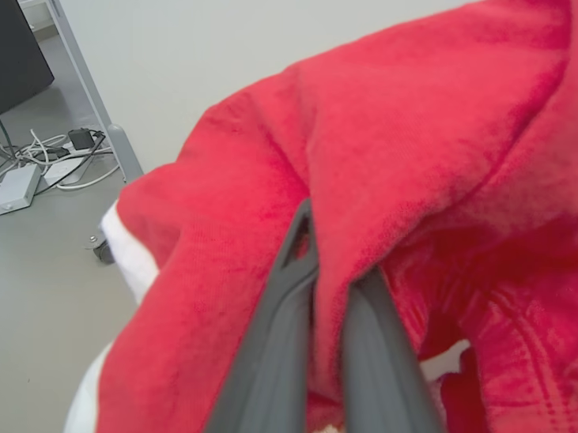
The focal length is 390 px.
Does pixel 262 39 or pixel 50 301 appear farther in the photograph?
pixel 50 301

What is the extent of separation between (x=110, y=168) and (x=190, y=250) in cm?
125.1

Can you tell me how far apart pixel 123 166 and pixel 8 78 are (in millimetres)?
1363

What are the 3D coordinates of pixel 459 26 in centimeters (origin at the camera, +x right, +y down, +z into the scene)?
(4.1, -4.7, 8.8)

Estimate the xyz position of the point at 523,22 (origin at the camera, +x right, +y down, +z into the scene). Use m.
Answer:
(0.052, -0.044, 0.078)

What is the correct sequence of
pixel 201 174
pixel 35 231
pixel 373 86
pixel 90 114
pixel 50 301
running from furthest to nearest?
pixel 90 114, pixel 35 231, pixel 50 301, pixel 201 174, pixel 373 86

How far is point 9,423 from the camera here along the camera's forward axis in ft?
2.114

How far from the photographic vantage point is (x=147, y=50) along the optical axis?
0.717 m

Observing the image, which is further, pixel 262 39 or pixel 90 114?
pixel 90 114

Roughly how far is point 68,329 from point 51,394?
130 mm

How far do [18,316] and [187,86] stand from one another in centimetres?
56.3

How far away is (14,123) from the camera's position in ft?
5.595

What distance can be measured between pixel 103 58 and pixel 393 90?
2.701 ft

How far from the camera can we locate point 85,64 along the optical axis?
785 millimetres

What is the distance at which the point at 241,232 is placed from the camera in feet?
0.304

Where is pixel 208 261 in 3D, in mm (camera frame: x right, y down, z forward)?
(-17, 10, 87)

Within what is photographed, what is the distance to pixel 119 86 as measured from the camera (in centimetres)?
79.4

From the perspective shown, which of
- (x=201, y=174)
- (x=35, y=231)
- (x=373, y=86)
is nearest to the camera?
(x=373, y=86)

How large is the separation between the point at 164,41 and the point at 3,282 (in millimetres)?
643

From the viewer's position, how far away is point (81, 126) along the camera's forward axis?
5.205ft

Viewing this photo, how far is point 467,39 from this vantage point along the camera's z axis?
8.6 cm

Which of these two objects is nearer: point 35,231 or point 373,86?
point 373,86

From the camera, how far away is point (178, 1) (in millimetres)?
635
